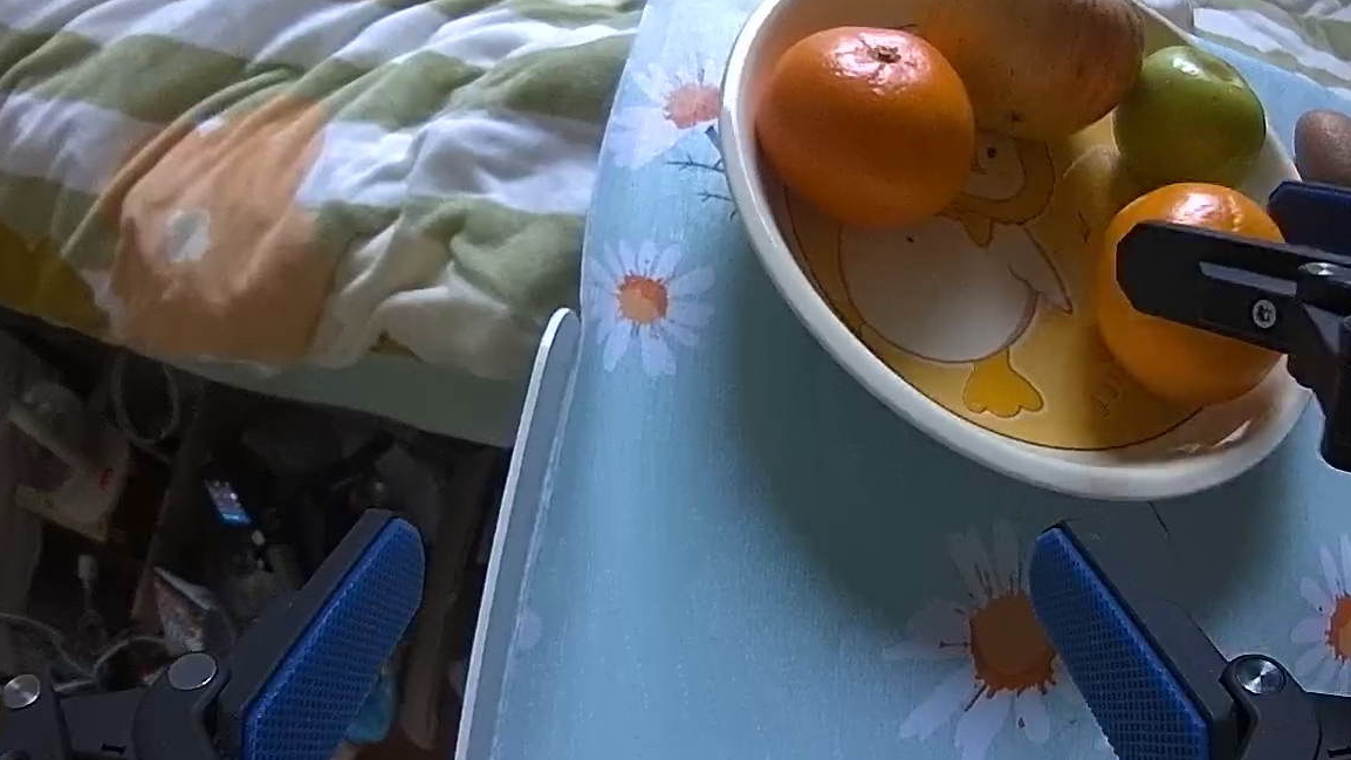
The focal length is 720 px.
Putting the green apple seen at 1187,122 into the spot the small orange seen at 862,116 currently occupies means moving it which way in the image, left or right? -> Left
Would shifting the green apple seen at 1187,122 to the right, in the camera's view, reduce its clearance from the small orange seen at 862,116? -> No
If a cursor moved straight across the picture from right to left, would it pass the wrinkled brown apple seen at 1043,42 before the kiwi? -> No
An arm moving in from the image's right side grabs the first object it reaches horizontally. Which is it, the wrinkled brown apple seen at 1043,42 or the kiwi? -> The kiwi
